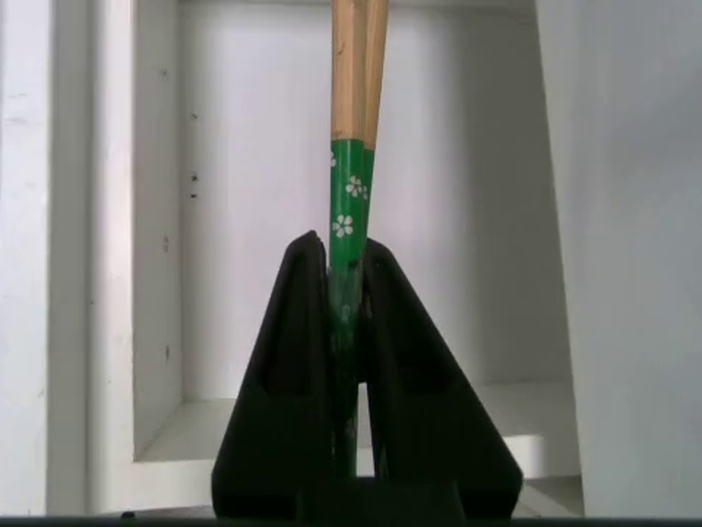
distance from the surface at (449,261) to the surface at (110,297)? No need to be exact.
23cm or so.

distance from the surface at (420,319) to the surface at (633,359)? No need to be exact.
9cm or so.

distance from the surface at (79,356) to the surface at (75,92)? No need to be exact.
10cm or so.

